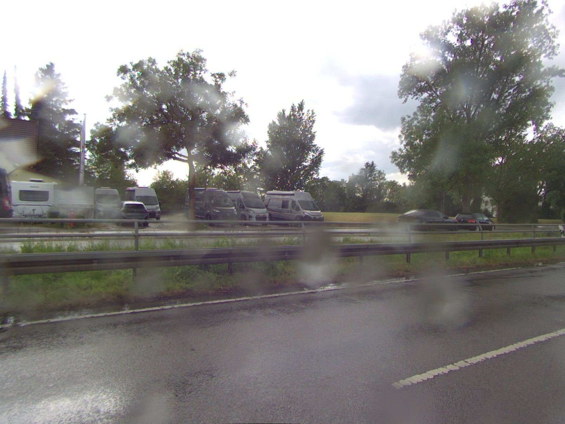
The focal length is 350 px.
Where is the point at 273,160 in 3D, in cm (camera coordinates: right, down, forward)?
(-109, -564, 4000)

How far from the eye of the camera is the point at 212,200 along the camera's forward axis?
85.0 ft

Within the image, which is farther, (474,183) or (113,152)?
(474,183)

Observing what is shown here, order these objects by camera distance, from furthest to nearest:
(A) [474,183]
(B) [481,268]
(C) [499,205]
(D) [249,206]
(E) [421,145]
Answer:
(C) [499,205] → (A) [474,183] → (E) [421,145] → (D) [249,206] → (B) [481,268]

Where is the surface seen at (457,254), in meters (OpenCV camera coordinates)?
(6.50, 1.54, 13.30)

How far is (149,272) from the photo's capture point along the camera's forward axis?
7089 millimetres

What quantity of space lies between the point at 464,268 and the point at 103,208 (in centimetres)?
2519

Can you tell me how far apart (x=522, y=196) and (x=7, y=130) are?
63.4 meters

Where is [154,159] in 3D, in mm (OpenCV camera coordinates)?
(-8959, -3527, 23985)

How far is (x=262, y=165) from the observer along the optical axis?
126 ft

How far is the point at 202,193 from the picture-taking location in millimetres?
23933

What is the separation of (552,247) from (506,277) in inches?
383

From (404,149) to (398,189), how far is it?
435cm

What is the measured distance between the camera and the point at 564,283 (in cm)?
839

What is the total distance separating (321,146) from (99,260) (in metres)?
34.9

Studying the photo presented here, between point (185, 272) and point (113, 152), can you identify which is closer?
point (185, 272)

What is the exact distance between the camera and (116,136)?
18.0 m

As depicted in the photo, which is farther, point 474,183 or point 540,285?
point 474,183

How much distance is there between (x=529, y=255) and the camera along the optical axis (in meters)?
13.4

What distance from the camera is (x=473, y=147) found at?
41844 millimetres

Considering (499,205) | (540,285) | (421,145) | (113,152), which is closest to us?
(540,285)

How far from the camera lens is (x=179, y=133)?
61.6ft

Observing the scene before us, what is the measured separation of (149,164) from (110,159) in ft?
11.5
